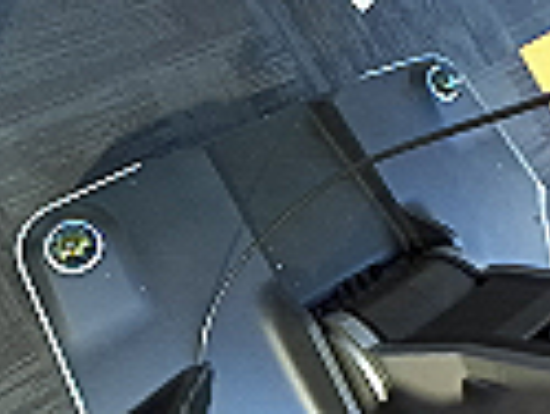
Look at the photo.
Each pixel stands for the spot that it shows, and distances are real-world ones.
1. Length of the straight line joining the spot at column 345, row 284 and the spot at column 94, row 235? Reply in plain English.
The spot at column 94, row 235 lies at a distance from the spot at column 345, row 284 of about 289 millimeters.
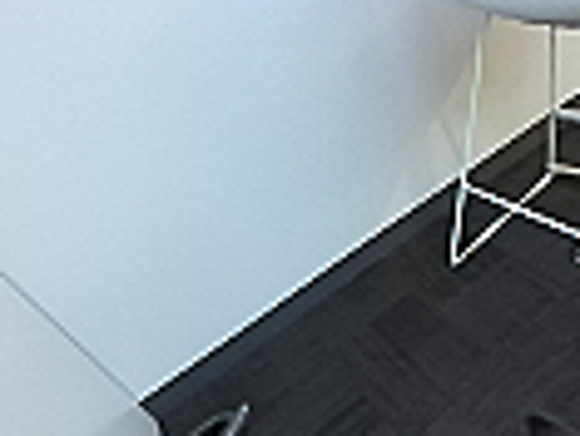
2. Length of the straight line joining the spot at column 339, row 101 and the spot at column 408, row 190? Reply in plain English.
The spot at column 408, row 190 lies at a distance from the spot at column 339, row 101 of about 430 millimeters.
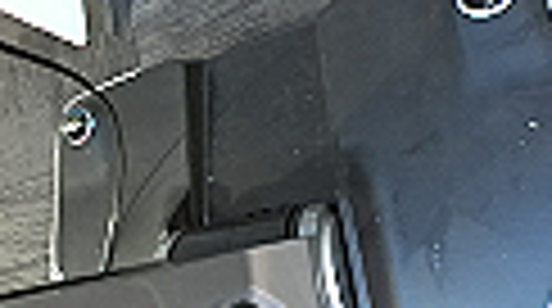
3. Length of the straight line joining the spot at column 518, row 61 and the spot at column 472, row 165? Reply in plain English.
The spot at column 472, row 165 lies at a distance from the spot at column 518, row 61 of about 108 millimeters.
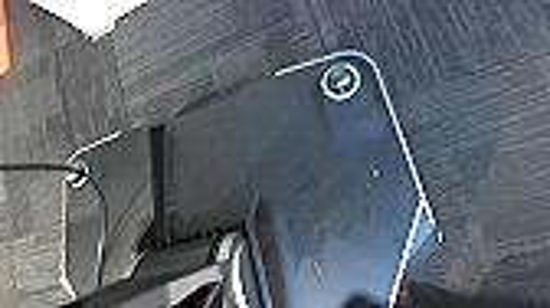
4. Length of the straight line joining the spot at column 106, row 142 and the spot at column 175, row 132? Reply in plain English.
The spot at column 175, row 132 lies at a distance from the spot at column 106, row 142 of about 144 millimeters.
